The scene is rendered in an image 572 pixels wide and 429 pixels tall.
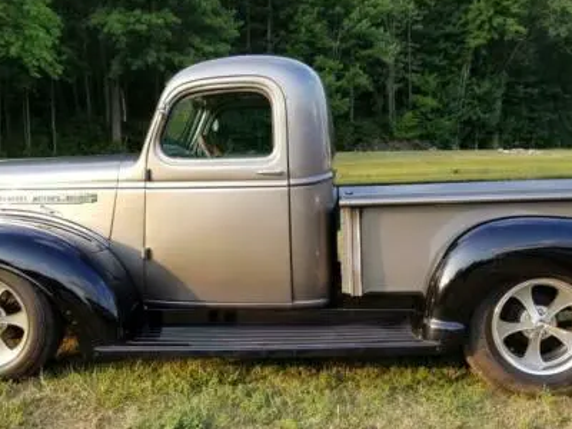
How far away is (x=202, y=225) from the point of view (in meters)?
4.25

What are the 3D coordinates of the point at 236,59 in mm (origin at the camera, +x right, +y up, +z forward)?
(-307, 966, 4416)

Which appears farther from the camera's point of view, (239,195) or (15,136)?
(15,136)

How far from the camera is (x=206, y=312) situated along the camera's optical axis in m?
4.38

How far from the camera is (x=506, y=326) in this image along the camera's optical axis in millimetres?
3988

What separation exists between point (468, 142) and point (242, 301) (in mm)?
51568

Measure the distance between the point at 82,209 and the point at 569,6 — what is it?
56.0 metres

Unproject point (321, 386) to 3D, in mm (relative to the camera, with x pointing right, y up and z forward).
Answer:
(208, -1024, 4102)

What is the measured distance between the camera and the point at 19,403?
3.81 meters

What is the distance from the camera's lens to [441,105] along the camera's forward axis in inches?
2095

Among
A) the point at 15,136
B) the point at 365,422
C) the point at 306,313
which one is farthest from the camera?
the point at 15,136

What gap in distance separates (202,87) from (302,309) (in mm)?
1493

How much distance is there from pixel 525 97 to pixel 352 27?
703 inches

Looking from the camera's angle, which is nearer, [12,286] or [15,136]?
[12,286]

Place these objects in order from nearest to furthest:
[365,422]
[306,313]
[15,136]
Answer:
[365,422] < [306,313] < [15,136]

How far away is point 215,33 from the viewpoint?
119 feet

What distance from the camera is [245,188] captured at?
4.20 meters

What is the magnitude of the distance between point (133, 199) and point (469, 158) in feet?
98.2

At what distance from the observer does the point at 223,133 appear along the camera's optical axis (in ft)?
14.8

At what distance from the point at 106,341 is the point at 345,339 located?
138 centimetres

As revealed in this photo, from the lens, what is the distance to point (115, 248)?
4.37 meters

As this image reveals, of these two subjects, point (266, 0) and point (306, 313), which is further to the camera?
point (266, 0)

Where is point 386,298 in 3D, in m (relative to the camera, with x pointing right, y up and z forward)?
(0.62, -0.51, 4.24)
